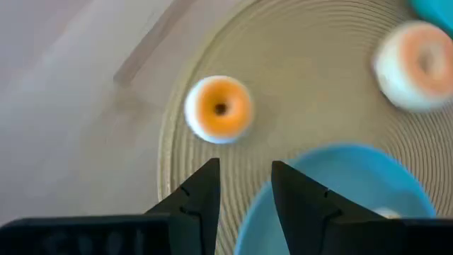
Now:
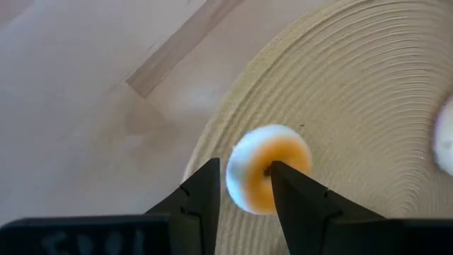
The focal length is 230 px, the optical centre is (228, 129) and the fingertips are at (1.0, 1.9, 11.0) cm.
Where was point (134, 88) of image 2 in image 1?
[118, 83]
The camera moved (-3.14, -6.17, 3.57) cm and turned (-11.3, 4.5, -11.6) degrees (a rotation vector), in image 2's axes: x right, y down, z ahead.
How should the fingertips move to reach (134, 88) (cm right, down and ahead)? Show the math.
In image 1: (118, 83)
Lens distortion: small
Without the rotation = (118, 83) rotated by (11.3, -4.5, 11.6) degrees = (104, 4)
Disparity in y = 4 - 88 = -84 px
Pixels from centre = 4 - 129 = -125 px
Depth = (focal length × move down - pixels from centre × move ahead) / disparity = (230 × (-6.17) - (-125) × 3.57) / (-84) = (-1419.1 - (-446.25)) / (-84) = -972.85 / (-84) = 11.6 cm
Right of the camera = (x - centre x) × depth / focal length = (134 - 228) × 11.6 / 230 = -4.7 cm
Down from the camera = (y - centre y) × depth / focal length = (88 - 129) × 11.6 / 230 = -2.1 cm
From the fingertips = (right, down, depth) - fingertips = (-4.7, -2.1, 11.6) - (1.0, 1.9, 11.0) = (-5.7, -4.0, 0.6) cm
Is that point where the fingertips would close? no
